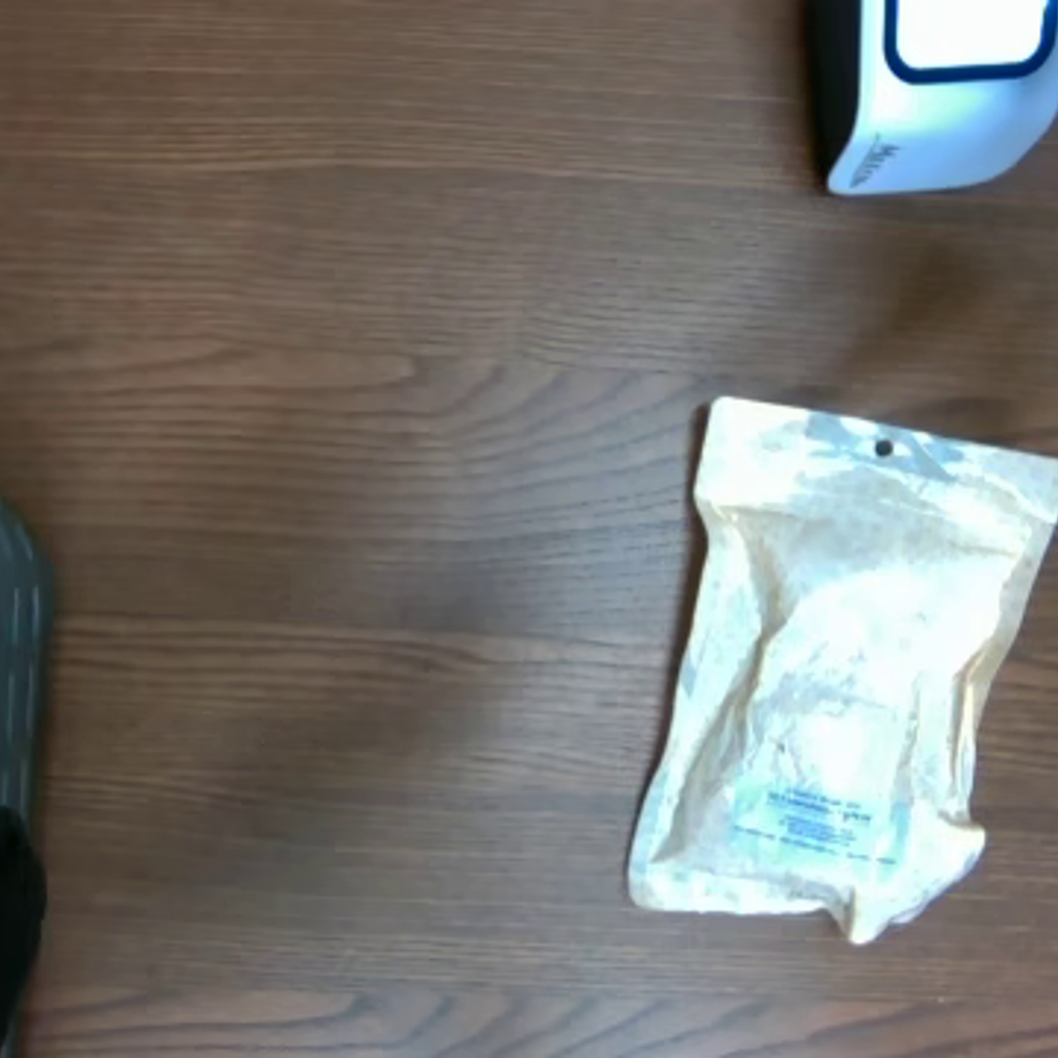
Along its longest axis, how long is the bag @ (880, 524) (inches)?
8.7 in

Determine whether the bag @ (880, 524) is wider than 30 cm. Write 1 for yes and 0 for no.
0

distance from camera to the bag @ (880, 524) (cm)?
42.2 cm

